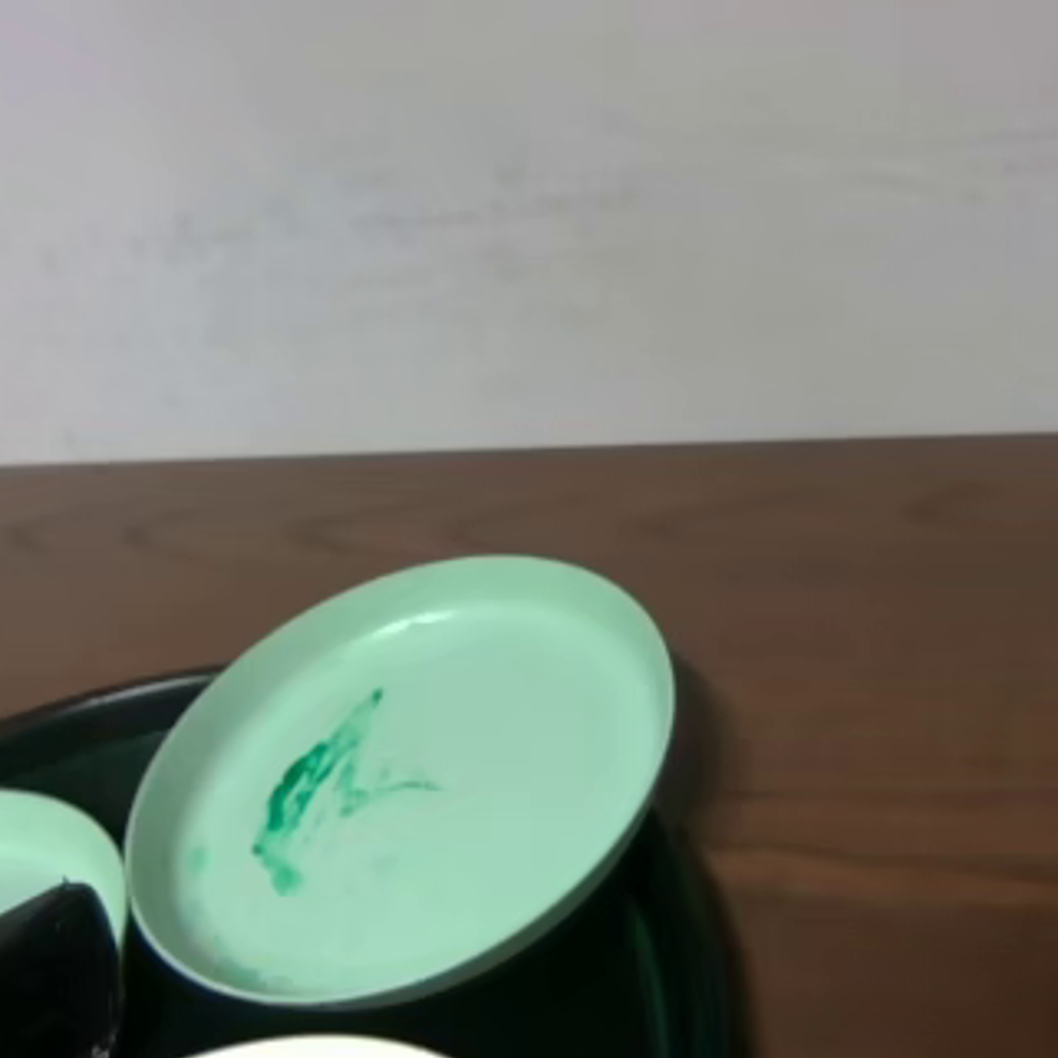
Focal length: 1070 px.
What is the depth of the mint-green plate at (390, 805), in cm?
32.5
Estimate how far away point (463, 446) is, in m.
0.659
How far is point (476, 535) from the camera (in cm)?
55.2
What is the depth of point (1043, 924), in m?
0.298
